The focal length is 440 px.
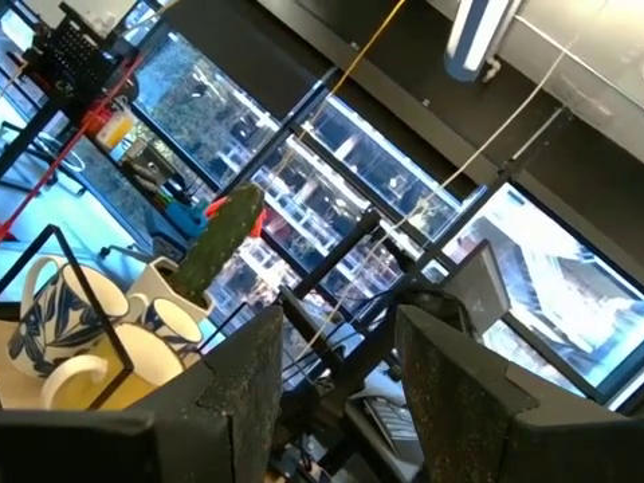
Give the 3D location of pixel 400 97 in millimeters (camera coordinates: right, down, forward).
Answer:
(563, -1047, 3197)

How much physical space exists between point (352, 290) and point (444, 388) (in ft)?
9.702

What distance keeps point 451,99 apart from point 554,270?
4.677ft

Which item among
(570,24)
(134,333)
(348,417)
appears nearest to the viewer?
(134,333)

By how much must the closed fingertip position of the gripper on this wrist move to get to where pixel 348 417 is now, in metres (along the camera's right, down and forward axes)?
(0.062, 0.441, 1.023)

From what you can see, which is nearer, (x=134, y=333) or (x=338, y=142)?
(x=134, y=333)

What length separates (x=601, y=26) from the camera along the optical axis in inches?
93.03

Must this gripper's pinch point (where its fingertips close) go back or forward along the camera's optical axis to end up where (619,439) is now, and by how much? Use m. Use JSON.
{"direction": "back", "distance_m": 0.068}

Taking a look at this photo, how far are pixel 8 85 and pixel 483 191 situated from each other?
11.874 feet

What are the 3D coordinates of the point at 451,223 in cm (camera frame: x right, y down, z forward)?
(94.0, -13.1, 323.7)

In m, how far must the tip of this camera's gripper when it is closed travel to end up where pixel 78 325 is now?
0.393

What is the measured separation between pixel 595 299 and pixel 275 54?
2.965 m

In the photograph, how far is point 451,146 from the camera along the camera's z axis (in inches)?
123.94

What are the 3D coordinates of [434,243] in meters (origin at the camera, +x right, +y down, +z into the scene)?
(0.815, 0.016, 3.241)

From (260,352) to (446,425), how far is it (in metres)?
0.035

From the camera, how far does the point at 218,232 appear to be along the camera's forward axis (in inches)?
27.66

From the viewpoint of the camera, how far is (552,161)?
307.6cm

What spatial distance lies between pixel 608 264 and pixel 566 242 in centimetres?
31.2

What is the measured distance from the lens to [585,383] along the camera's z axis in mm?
3137

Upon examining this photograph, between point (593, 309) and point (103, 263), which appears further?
point (593, 309)

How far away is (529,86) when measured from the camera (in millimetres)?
3108

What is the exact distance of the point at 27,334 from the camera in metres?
0.419

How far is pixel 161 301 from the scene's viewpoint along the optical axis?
55.3 centimetres

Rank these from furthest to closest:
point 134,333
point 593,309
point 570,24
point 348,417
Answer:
point 593,309
point 570,24
point 348,417
point 134,333

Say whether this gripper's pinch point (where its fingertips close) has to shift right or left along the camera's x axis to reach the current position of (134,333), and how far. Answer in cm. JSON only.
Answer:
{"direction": "left", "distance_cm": 18.8}

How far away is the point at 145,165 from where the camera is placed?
6.898 ft

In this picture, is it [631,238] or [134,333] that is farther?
[631,238]
